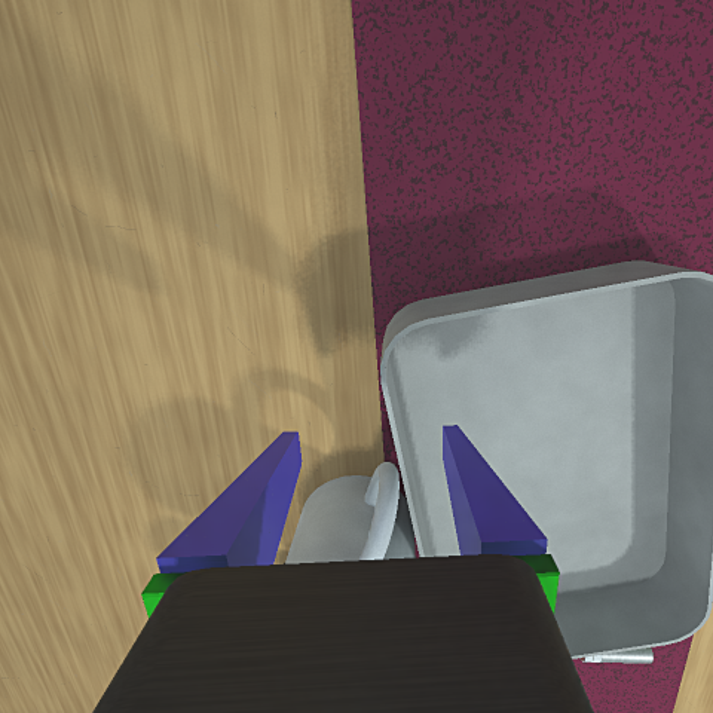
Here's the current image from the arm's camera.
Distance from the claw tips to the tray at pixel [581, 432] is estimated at 142 millimetres.
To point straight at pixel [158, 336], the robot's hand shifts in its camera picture up.
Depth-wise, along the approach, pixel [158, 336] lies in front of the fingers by 75 millimetres.
